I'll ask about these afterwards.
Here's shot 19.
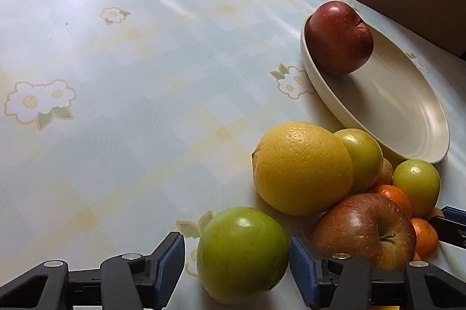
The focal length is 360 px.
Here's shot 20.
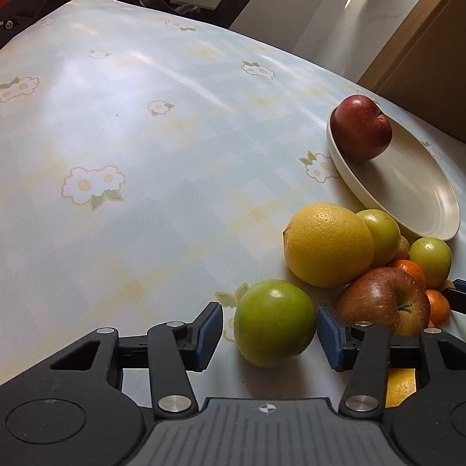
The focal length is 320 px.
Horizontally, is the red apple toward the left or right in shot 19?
right
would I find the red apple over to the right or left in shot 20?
right
